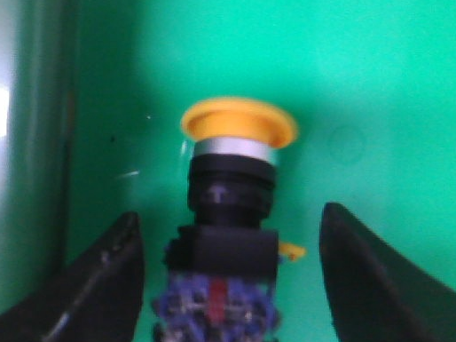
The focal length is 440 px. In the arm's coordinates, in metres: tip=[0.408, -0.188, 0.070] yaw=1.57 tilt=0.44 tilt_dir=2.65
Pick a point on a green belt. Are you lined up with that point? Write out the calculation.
Green belt: pixel (390, 52)
Spot straight below the gripper: (239, 243)
Gap right in the image: about 0.080 m
Gap up in the image: about 0.062 m
Image right, in the arm's axes = (cos(yaw), sin(yaw)) = (cos(1.57), sin(1.57)) = (0.001, 1.000)
Image up, in the arm's axes = (-sin(yaw), cos(yaw)) = (-1.000, 0.001)
Move = gap right * image right + gap up * image up = 0.080 * (0.001, 1.000) + 0.062 * (-1.000, 0.001) = (-0.062, 0.080) m
Goal = tip + move = (0.408, -0.188) + (-0.062, 0.080) = (0.346, -0.108) m
Length of the move = sqrt((-0.062)^2 + 0.080^2) = 0.101 m
Lined up (within 0.02 m)? 0.101 >= 0.02, so no
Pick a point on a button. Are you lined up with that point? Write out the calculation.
Button: pixel (239, 123)
Spot straight below the gripper: (239, 243)
Gap right in the image: about 0.003 m
Gap up in the image: about 0.032 m
Image right, in the arm's axes = (cos(yaw), sin(yaw)) = (cos(1.57), sin(1.57)) = (0.001, 1.000)
Image up, in the arm's axes = (-sin(yaw), cos(yaw)) = (-1.000, 0.001)
Move = gap right * image right + gap up * image up = 0.003 * (0.001, 1.000) + 0.032 * (-1.000, 0.001) = (-0.032, 0.003) m
Goal = tip + move = (0.408, -0.188) + (-0.032, 0.003) = (0.376, -0.185) m
Length of the move = sqrt((-0.032)^2 + 0.003^2) = 0.032 m
Lined up (within 0.02 m)? 0.032 >= 0.02, so no
